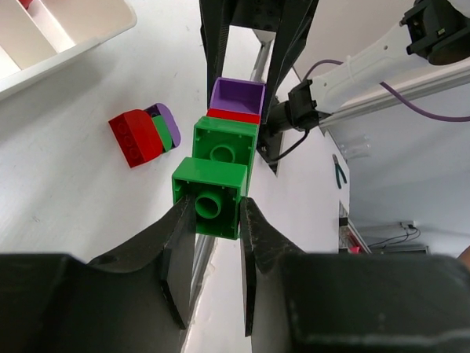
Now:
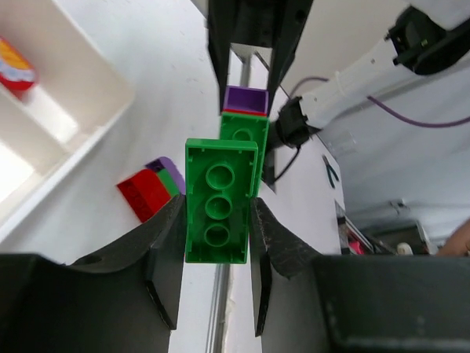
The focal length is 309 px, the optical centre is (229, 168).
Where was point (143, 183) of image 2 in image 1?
[135, 123]
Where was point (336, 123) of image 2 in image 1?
[350, 120]
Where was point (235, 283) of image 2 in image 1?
[219, 249]
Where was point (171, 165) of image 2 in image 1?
[167, 113]
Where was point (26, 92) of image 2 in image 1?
[31, 3]
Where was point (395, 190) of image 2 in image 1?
[407, 208]
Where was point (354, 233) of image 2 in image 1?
[355, 236]
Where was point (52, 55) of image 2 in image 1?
out of view
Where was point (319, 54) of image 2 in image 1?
[342, 46]
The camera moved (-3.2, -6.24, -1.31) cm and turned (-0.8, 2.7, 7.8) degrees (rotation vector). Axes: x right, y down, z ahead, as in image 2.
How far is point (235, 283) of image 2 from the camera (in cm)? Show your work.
In image 1: (219, 249)
Lens distortion: small
With the camera's turn undone = (219, 249) rotated by (0.8, -2.7, -7.8) degrees = (215, 246)
Disparity in y = 246 - 283 = -37 px
Pixels from centre = 246 - 168 = 78 px
Depth = (focal length · move down - pixels from centre · move ahead) / disparity = (309 · (-6.24) - 78 · (-1.31)) / (-37) = (-1928.16 - (-102.18)) / (-37) = -1825.98 / (-37) = 49.4 cm
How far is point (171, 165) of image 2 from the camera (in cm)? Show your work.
In image 1: (167, 113)
Lens distortion: small
With the camera's turn undone = (167, 113) rotated by (0.8, -2.7, -7.8) degrees = (144, 118)
Disparity in y = 118 - 165 = -47 px
Pixels from centre = 118 - 168 = -50 px
Depth = (focal length · move down - pixels from centre · move ahead) / disparity = (309 · (-6.24) - (-50) · (-1.31)) / (-47) = (-1928.16 - 65.5) / (-47) = -1993.66 / (-47) = 42.4 cm
